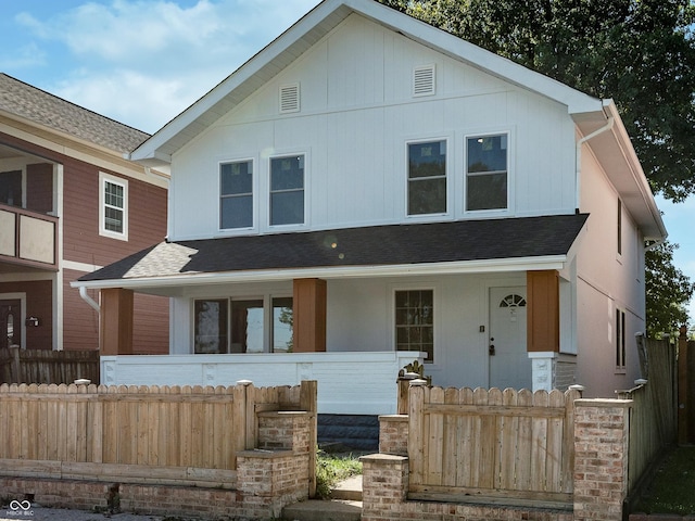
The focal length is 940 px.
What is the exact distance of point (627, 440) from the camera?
8891 mm

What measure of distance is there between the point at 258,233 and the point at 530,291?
6155 mm

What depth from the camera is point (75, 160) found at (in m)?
22.5

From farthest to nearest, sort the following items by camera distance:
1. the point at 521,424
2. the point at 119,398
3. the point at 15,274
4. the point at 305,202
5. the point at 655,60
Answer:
the point at 655,60
the point at 15,274
the point at 305,202
the point at 119,398
the point at 521,424

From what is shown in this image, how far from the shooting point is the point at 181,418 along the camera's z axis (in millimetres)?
10492

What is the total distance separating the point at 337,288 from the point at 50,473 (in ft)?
26.2

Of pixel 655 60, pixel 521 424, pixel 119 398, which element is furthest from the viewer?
pixel 655 60

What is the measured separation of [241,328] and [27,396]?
7950 mm

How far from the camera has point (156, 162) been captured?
1964 centimetres

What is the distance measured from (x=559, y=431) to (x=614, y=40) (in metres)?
22.0

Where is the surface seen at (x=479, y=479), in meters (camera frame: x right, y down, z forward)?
(1.29, 2.15, 9.21)

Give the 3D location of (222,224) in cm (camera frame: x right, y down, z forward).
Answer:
(-255, -74, 1908)

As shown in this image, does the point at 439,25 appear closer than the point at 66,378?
No

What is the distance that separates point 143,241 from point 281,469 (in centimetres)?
1593

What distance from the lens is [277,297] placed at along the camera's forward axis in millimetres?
18875

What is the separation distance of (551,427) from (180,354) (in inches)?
456

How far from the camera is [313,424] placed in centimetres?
1053

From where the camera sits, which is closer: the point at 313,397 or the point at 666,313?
the point at 313,397

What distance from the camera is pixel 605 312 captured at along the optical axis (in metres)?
20.3

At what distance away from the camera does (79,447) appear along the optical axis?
10969 mm

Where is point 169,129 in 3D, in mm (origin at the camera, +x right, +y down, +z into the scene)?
(-3565, -2627, 18859)

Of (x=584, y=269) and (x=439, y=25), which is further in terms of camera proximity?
(x=439, y=25)

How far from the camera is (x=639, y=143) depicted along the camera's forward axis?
2994 centimetres
